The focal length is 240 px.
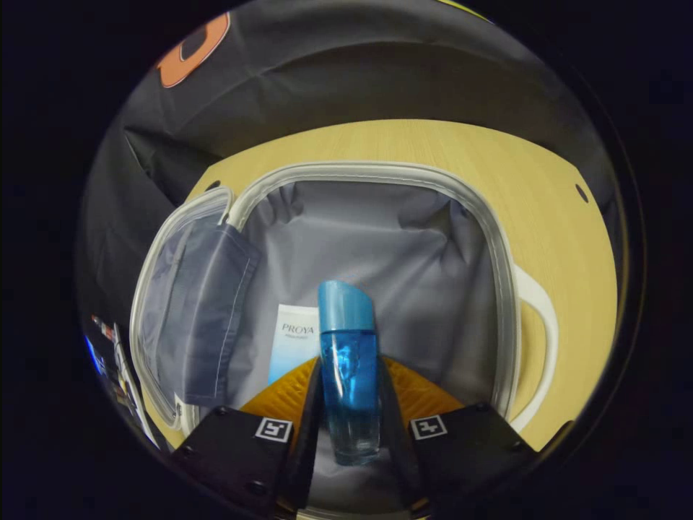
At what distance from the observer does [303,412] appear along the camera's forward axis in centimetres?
8.2

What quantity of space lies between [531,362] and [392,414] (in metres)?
0.19

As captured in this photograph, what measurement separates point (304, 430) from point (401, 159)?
0.39m

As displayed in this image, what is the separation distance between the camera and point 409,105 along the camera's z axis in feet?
1.38

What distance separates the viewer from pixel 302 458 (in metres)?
0.05

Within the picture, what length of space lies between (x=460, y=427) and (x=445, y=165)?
367mm

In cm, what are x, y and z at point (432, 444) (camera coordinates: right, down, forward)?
(2.9, 6.8, 5.1)

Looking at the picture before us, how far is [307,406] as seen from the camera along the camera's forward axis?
0.286 ft

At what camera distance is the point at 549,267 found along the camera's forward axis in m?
0.20

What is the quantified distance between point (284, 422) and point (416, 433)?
51mm

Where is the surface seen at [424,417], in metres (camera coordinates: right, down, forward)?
(0.031, 0.068, 0.069)

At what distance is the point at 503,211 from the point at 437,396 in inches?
10.87

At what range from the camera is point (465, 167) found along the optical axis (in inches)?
12.14

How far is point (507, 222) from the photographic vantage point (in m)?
0.25

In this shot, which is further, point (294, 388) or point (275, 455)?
point (294, 388)

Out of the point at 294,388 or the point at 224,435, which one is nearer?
the point at 224,435

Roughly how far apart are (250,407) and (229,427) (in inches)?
0.91

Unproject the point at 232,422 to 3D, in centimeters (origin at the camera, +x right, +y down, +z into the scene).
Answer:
(-4.5, 7.0, 6.3)

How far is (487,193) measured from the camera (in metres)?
0.28

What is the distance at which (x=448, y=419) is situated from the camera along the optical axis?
0.210 ft
